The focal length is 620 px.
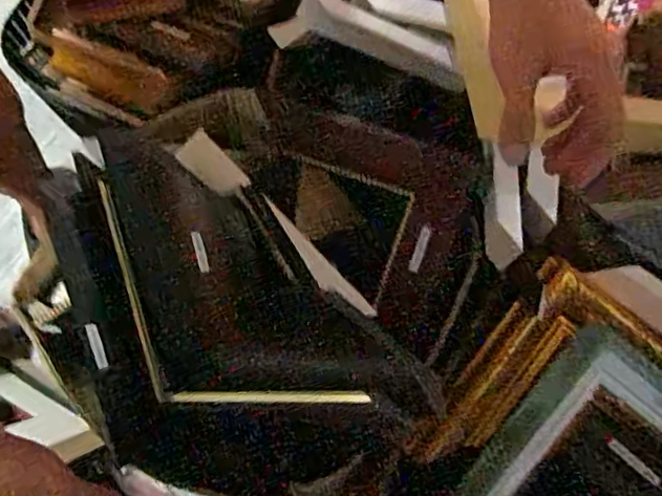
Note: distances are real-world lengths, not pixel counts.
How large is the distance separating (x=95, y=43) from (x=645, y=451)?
658mm

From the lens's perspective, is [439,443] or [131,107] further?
[131,107]

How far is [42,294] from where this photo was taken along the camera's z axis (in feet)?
1.690

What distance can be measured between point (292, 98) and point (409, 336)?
257 millimetres

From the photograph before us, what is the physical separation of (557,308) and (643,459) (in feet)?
0.448

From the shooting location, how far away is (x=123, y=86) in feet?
2.246

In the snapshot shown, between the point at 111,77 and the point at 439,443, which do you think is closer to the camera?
the point at 439,443

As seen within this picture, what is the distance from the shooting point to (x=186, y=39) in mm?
710

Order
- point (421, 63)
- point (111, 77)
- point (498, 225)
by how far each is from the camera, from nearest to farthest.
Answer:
point (498, 225) → point (421, 63) → point (111, 77)

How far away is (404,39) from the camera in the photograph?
1.844ft

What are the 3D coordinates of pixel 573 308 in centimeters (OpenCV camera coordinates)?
(19.1, 4.8, 49.7)

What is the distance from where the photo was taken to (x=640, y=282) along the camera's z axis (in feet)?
1.640

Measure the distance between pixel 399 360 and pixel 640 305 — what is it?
0.198 meters

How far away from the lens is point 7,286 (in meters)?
0.831

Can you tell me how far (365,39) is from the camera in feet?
1.847

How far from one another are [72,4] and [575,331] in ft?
1.995

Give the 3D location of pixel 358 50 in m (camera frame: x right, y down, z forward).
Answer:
(0.024, -0.179, 0.566)

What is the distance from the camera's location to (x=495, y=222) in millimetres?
483

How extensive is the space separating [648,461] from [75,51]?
67.3 cm

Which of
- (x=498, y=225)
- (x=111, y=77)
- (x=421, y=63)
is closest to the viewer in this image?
(x=498, y=225)

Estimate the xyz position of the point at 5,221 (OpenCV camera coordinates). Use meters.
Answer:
(-0.453, -0.037, 0.859)

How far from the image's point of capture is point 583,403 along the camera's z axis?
0.499m

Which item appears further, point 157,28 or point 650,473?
point 157,28
